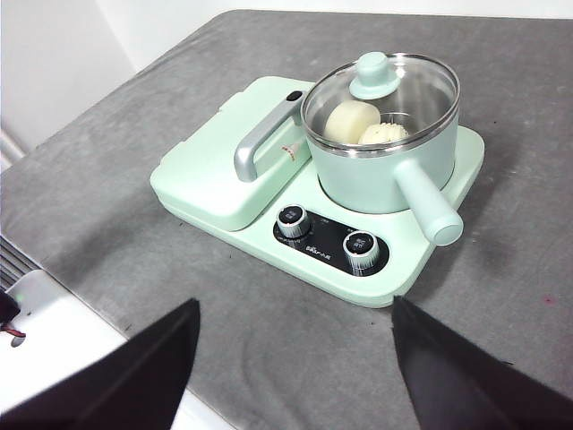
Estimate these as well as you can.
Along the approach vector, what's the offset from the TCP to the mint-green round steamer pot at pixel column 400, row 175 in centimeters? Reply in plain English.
Only counting the approach direction, the mint-green round steamer pot is forward of the fingertip plane by 25.3 cm.

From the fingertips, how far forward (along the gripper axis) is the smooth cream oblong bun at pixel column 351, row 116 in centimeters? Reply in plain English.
Along where the gripper points, the separation between its tips and the smooth cream oblong bun at pixel column 351, row 116 is 33.5 cm.

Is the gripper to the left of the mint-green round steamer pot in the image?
yep

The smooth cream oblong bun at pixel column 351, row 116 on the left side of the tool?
nope

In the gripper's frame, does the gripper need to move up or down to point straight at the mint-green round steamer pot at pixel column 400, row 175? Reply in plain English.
For pointing at the mint-green round steamer pot at pixel column 400, row 175, the required vertical shift in the tool frame is down.

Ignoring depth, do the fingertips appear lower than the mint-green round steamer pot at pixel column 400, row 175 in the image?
Yep.

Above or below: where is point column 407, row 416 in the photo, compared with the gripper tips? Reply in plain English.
Point column 407, row 416 appears below the gripper tips in the photo.

